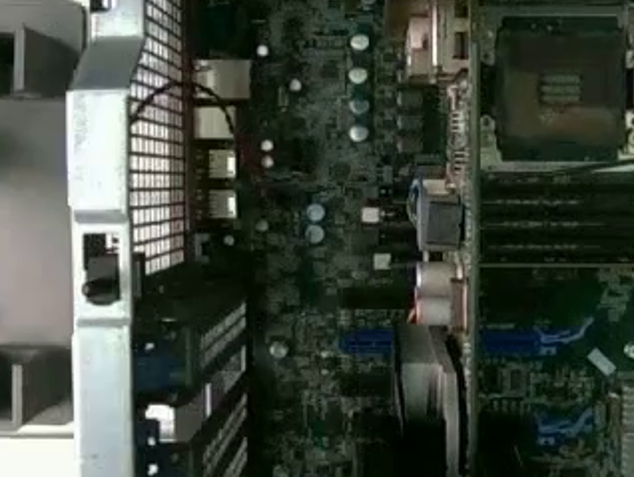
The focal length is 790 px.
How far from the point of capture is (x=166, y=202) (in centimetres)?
30.7

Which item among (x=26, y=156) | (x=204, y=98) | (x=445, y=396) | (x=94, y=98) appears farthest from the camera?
(x=26, y=156)

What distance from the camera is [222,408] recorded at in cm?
31.4

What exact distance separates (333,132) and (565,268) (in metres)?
0.12

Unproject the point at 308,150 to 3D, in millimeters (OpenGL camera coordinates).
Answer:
(-4, 41, -363)

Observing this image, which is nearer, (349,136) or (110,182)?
(110,182)

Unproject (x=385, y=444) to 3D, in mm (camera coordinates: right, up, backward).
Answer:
(12, -36, -138)

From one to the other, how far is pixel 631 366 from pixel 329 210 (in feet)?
0.51

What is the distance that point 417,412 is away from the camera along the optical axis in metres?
0.14

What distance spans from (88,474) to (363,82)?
20.5cm

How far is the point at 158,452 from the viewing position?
0.27m

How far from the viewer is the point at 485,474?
127 mm

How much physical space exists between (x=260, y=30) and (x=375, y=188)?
0.295ft

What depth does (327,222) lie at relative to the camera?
1.193 feet

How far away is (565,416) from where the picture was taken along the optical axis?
0.36 metres

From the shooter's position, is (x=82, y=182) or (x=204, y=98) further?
(x=204, y=98)

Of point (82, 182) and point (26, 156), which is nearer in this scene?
point (82, 182)

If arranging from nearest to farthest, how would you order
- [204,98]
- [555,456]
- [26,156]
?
1. [204,98]
2. [555,456]
3. [26,156]

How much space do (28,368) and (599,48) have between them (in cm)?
29.5

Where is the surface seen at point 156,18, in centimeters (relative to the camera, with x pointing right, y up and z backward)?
(-5.9, 8.2, -29.5)

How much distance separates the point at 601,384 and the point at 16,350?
0.909ft

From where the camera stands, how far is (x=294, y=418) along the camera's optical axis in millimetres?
373

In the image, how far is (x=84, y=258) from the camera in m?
0.22
